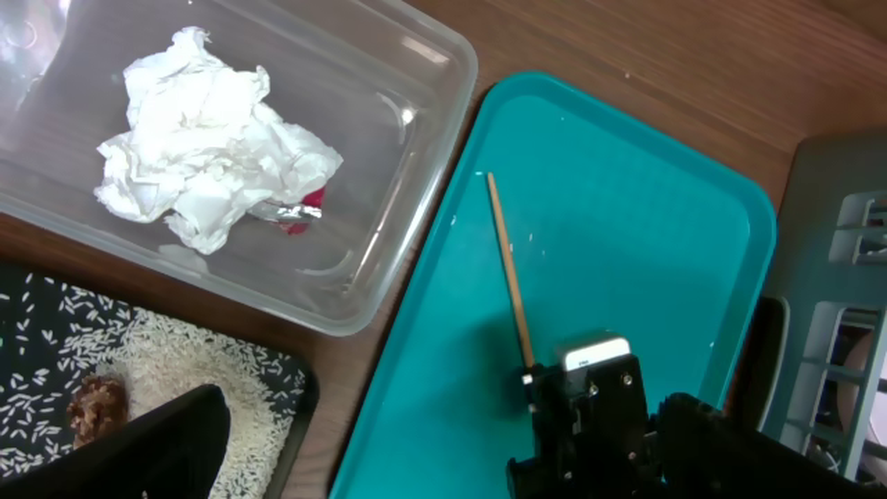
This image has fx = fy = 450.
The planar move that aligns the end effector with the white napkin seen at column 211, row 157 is 14 cm to the left and 0 cm up.
